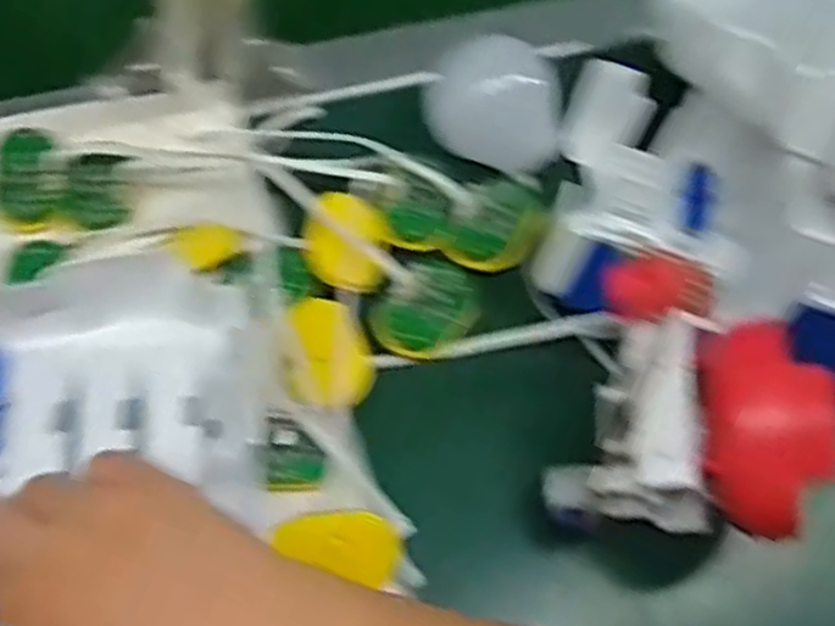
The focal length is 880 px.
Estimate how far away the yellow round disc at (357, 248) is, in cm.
41.8
